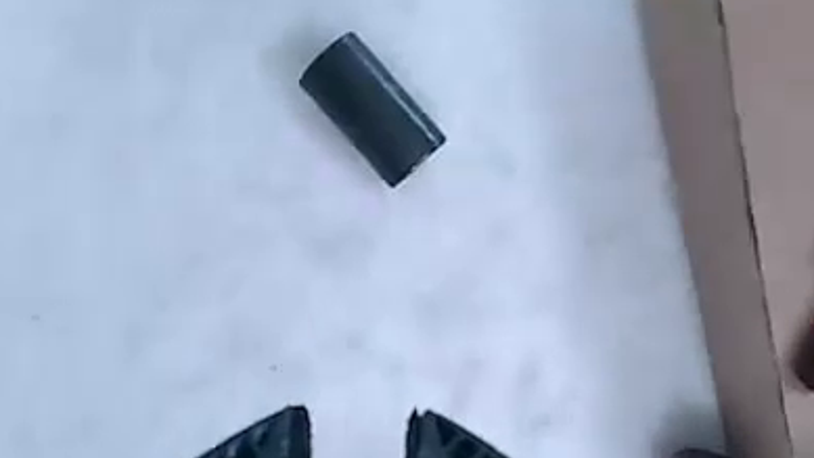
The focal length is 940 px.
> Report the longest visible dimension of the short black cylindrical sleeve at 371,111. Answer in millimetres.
Lengthwise, the short black cylindrical sleeve at 371,111 comes in at around 34 millimetres.
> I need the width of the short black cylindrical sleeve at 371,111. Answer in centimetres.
The width across the short black cylindrical sleeve at 371,111 works out to 1.7 centimetres.
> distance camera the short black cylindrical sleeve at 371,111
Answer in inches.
The short black cylindrical sleeve at 371,111 appears at a camera distance of 8.7 inches.
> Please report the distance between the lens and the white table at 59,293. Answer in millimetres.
Relative to the camera, the white table at 59,293 sits at a depth of 233 millimetres.
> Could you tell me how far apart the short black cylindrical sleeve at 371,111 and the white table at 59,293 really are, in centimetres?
As the crow flies, the short black cylindrical sleeve at 371,111 to the white table at 59,293 is 8.8 centimetres.
